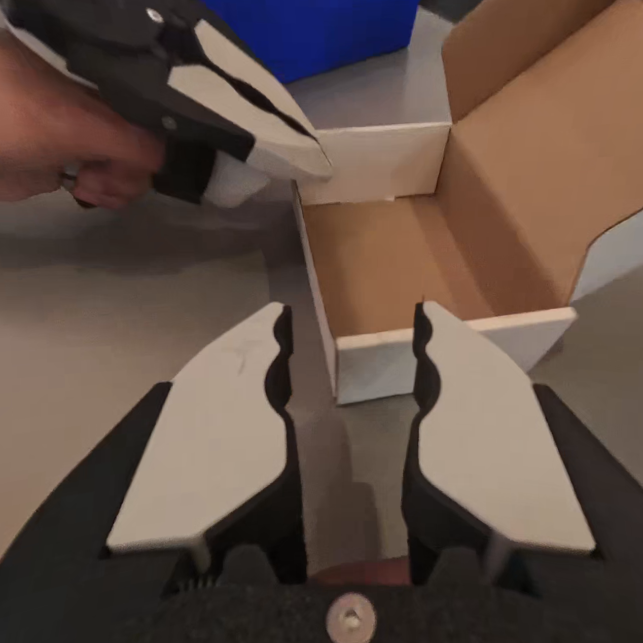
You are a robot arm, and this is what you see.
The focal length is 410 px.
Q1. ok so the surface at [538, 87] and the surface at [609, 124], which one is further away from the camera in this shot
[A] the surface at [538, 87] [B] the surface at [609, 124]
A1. [A] the surface at [538, 87]

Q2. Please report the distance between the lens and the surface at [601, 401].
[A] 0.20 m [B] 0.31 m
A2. [A] 0.20 m

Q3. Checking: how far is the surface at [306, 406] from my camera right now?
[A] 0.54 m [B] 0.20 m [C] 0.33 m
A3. [B] 0.20 m

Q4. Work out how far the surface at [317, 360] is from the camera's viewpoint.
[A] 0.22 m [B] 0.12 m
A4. [A] 0.22 m

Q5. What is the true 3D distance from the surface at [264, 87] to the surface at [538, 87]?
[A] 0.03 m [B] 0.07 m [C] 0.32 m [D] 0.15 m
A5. [D] 0.15 m

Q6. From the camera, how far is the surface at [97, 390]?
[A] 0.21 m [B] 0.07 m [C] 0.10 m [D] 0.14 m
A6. [A] 0.21 m

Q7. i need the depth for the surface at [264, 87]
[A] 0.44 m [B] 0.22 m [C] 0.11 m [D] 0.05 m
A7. [B] 0.22 m

